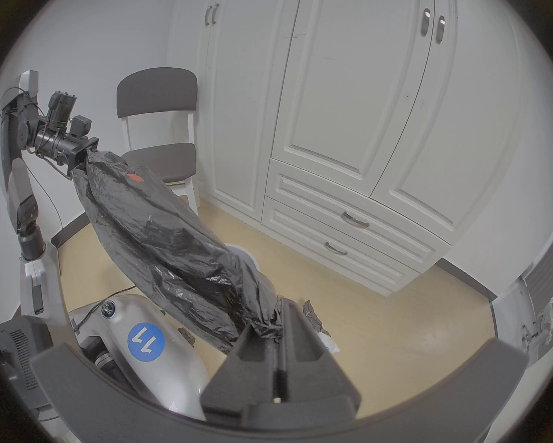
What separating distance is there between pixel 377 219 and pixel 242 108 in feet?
2.19

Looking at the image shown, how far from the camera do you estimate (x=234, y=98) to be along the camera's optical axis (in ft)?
1.68

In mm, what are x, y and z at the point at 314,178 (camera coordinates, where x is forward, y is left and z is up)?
(553, -140, 159)

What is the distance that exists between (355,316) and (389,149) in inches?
27.37

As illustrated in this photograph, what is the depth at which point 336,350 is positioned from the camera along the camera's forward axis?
0.43 metres

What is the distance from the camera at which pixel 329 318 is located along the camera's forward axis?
590 mm

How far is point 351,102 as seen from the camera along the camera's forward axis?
1.161 ft

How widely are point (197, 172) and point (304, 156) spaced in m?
0.70

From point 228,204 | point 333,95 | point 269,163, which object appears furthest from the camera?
point 228,204

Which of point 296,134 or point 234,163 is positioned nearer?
point 296,134

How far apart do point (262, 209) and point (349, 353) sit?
2.505ft

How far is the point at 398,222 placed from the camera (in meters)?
0.47

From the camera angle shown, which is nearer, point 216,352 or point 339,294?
point 216,352

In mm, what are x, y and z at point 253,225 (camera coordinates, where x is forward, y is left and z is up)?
(898, 133, -25)

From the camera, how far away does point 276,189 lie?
0.67 m

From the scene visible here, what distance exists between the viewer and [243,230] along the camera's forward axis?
34.89 inches

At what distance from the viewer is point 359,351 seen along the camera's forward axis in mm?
484

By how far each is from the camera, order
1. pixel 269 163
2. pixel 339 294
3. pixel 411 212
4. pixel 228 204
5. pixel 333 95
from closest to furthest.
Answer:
pixel 333 95 → pixel 411 212 → pixel 269 163 → pixel 339 294 → pixel 228 204

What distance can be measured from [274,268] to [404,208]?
605mm

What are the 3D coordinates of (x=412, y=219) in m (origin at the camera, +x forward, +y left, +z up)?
(0.435, -0.477, 0.006)

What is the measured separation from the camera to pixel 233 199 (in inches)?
33.50

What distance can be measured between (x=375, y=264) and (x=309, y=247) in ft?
1.06
